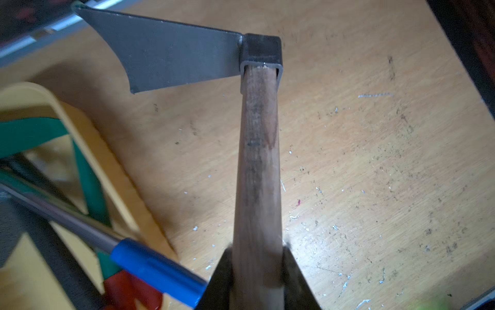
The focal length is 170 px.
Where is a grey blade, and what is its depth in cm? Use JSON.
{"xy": [167, 53], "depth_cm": 11.8}
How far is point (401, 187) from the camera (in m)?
0.298
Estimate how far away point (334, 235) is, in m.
0.289
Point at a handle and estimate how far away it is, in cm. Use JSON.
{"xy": [256, 246], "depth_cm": 7.7}
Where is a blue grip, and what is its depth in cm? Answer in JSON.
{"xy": [143, 262], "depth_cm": 18.5}
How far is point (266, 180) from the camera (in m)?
0.090
